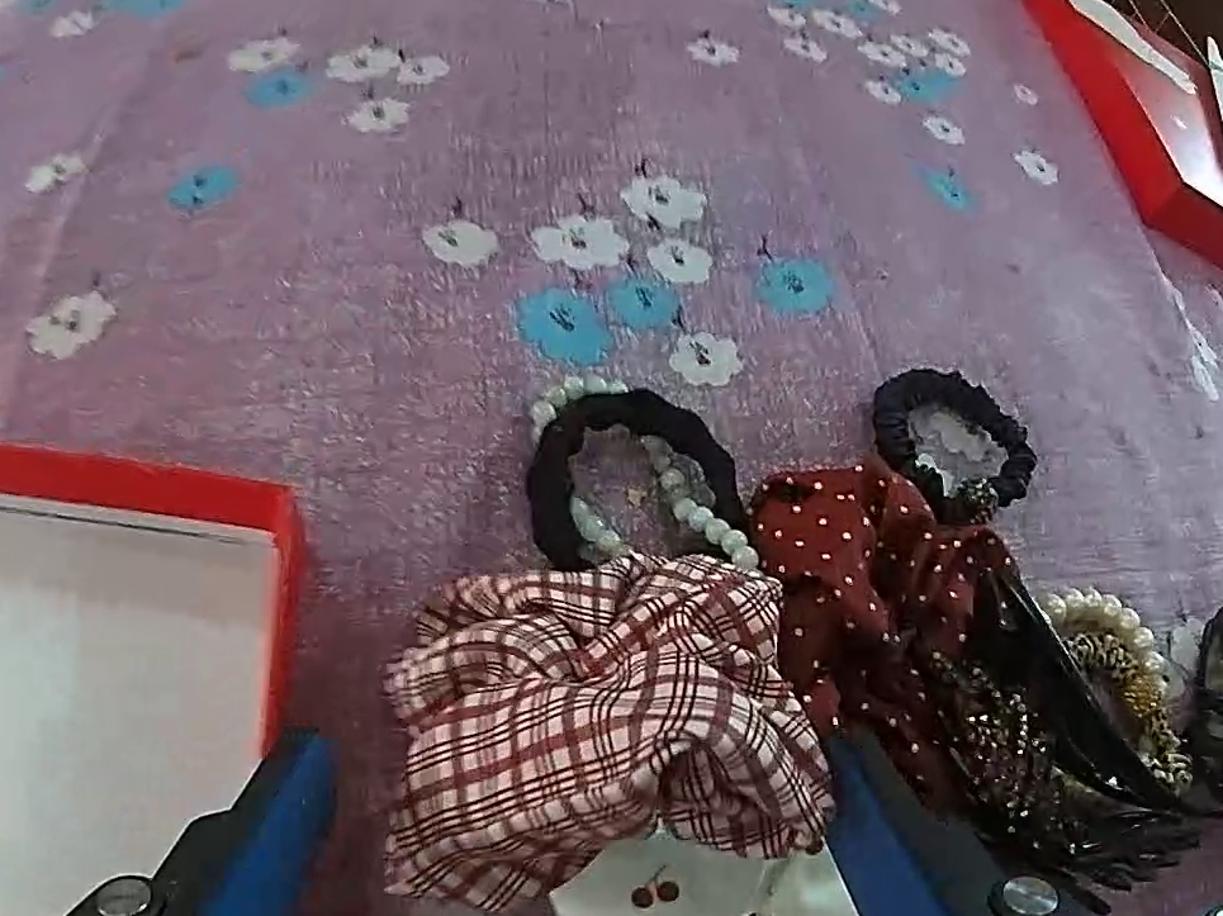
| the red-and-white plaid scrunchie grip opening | 0.060 m. |
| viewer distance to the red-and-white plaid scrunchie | 0.110 m. |
